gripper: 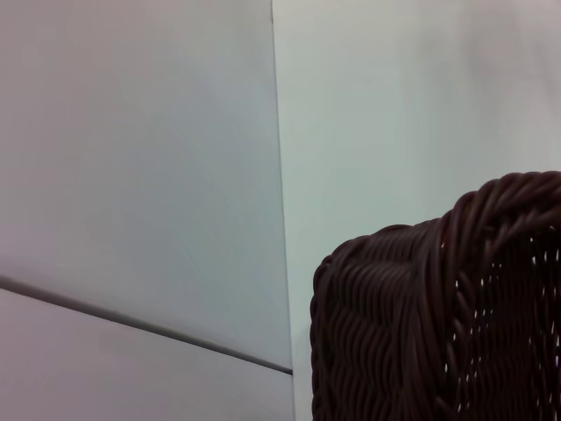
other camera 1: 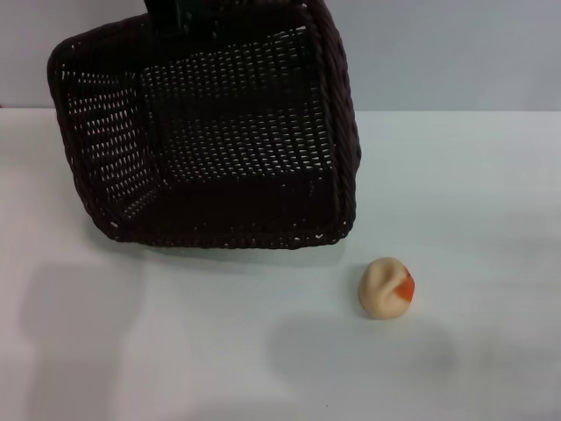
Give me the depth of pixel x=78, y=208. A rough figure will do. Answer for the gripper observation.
approximately 0.28 metres

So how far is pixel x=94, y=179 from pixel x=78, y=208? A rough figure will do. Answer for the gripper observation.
approximately 0.02 metres

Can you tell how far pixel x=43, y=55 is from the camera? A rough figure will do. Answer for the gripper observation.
approximately 0.29 metres

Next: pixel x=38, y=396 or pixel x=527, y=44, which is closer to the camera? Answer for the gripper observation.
pixel x=38, y=396

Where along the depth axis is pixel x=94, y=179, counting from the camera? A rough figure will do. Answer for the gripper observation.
approximately 0.30 metres

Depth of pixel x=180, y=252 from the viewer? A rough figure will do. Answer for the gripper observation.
approximately 0.36 metres

